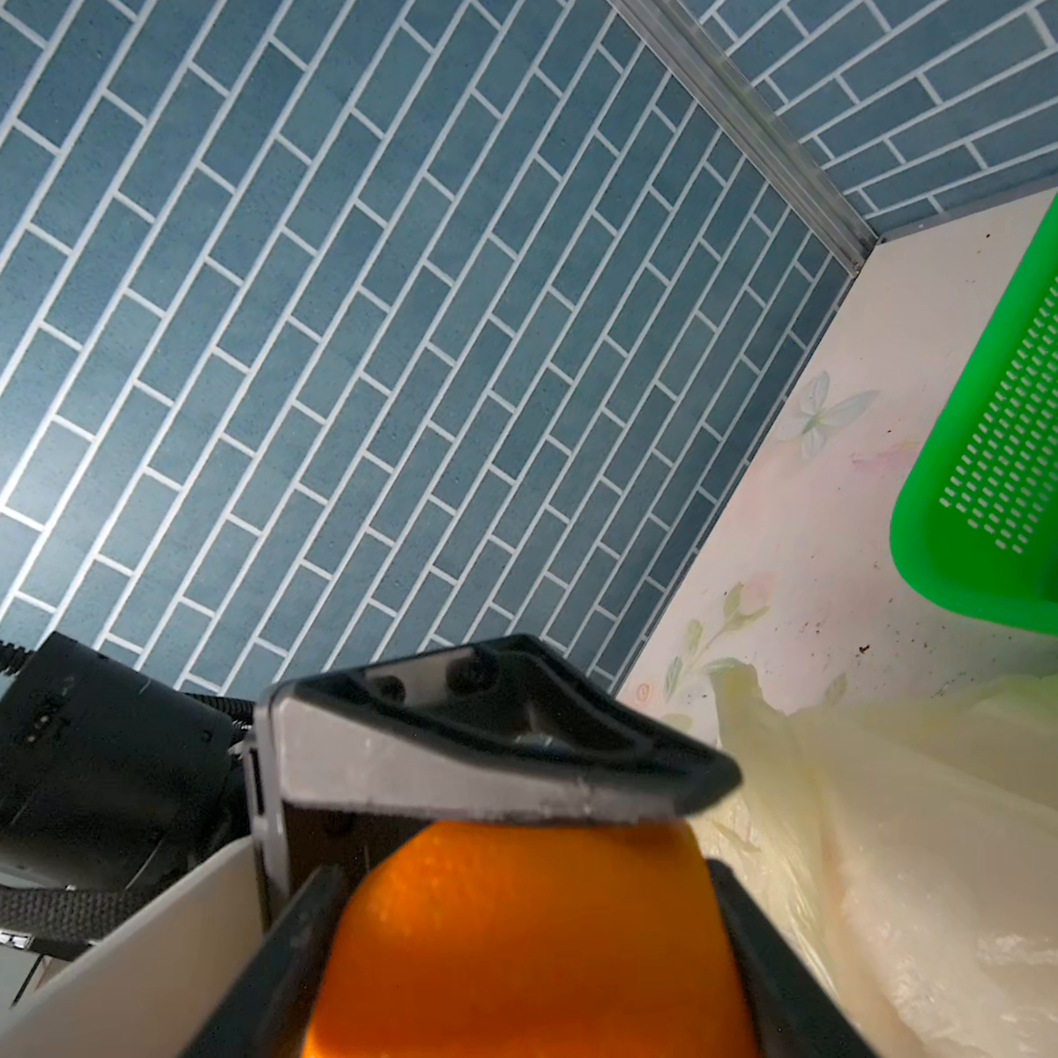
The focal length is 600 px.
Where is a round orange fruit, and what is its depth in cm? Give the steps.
Position in the image: (540, 942)
Edge pixels: (334, 940), (727, 940)
Size in the image = 727 − 334 = 393 px
True size ≈ 5.1 cm
Distance from the camera = focal length × true size / size in the image = 600 × 5.1 / 393 = 7.8 cm
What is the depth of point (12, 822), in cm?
13.3
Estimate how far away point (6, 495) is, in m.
0.54
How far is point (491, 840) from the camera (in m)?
0.08
